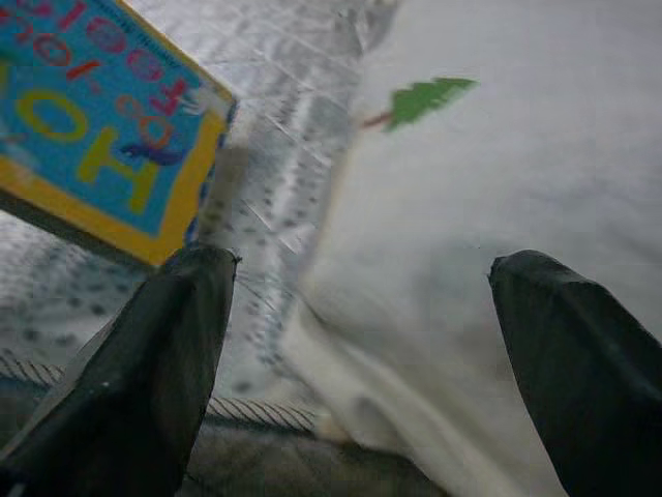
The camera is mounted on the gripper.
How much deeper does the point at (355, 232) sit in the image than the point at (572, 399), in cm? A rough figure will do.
11 cm
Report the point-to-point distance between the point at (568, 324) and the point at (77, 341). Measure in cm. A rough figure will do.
22 cm
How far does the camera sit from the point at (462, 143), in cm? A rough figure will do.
17 cm
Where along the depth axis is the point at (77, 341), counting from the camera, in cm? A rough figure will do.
21 cm
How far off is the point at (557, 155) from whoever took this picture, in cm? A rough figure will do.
15 cm
